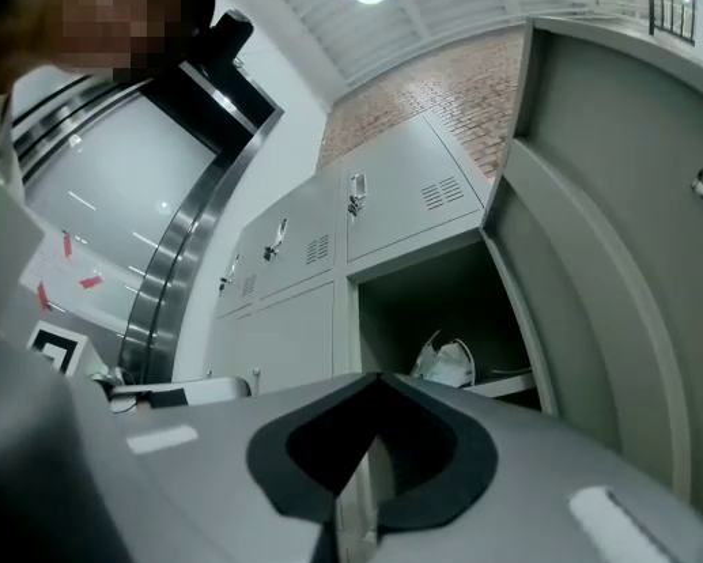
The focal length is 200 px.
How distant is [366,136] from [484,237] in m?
1.659

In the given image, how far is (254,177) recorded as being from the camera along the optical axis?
1.090 metres

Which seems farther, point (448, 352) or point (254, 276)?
point (254, 276)

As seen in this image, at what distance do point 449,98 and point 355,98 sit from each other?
5.676ft

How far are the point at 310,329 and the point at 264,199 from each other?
1.025 meters

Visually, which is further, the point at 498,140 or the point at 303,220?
the point at 498,140

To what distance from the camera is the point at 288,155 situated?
1.449m

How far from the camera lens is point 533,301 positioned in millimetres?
172

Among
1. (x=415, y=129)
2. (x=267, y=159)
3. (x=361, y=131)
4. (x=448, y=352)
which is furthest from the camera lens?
(x=361, y=131)

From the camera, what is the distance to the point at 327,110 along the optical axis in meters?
2.530

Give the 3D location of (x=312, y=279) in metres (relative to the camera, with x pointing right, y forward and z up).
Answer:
(-0.082, 0.427, 0.004)

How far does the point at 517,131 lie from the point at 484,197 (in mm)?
151

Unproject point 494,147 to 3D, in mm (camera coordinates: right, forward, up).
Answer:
(656, 714, 635)

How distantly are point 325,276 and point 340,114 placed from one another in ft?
8.891

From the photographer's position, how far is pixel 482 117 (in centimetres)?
82.5

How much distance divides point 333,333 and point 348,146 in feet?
5.718

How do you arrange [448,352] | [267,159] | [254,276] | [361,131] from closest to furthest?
[448,352] → [254,276] → [267,159] → [361,131]

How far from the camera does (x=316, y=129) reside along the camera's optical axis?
2.037 meters

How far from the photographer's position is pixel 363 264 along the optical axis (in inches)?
14.13

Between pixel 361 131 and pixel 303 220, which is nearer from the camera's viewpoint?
pixel 303 220

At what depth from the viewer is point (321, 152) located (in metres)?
1.857

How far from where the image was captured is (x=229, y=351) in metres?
0.532

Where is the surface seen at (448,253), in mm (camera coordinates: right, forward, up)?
(151, 298, 44)
